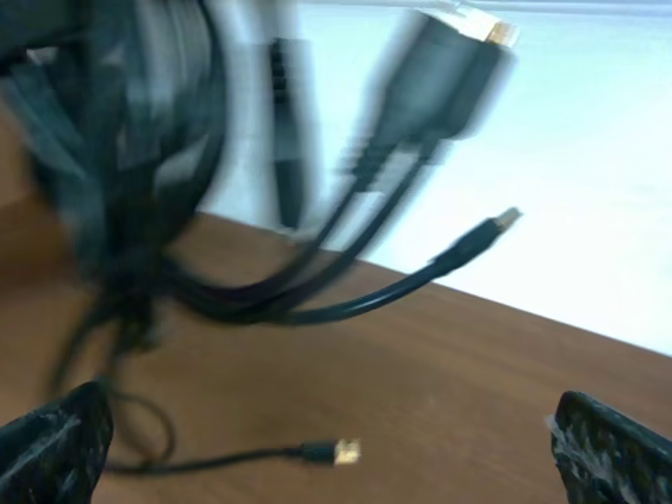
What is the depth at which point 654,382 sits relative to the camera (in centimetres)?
51.5

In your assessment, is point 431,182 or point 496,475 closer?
point 496,475

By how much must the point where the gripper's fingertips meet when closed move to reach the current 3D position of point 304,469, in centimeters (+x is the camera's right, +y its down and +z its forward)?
(-3.1, 17.9, 35.1)

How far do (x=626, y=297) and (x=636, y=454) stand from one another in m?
0.554

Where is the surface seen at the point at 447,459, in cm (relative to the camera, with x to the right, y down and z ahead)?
(11.0, 20.6, 44.9)

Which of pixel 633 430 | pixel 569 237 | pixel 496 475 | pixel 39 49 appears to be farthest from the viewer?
pixel 569 237

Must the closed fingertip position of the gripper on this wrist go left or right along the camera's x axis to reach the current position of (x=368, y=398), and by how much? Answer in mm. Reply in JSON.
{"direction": "right", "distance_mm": 37}

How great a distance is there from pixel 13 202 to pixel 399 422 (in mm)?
892

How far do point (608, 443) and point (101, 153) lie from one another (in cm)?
15.4

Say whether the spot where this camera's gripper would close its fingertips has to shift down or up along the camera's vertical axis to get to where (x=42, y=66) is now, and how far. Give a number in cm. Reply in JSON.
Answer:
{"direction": "up", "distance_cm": 9.1}

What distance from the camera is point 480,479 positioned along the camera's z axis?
1.415ft

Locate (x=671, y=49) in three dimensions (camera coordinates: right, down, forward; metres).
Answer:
(0.299, -0.181, 0.400)

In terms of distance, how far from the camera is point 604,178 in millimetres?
482

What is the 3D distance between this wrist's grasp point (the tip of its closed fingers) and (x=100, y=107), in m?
0.119

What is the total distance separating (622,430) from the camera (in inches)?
2.90

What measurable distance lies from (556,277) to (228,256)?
48.5 cm

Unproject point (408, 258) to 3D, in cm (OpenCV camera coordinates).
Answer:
(10.7, 0.9, 67.6)

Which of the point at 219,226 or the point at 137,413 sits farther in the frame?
the point at 219,226

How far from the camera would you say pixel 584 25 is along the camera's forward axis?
0.424 meters

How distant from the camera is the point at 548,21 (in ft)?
1.432

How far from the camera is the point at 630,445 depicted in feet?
0.234

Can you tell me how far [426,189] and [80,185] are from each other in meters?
0.499

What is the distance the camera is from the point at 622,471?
0.074 m

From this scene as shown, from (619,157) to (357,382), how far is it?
372mm

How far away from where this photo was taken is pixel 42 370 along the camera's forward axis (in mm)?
558

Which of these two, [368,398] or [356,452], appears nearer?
[356,452]

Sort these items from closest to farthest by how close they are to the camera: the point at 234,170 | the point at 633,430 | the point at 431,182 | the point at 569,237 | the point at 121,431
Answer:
the point at 633,430 → the point at 121,431 → the point at 569,237 → the point at 431,182 → the point at 234,170
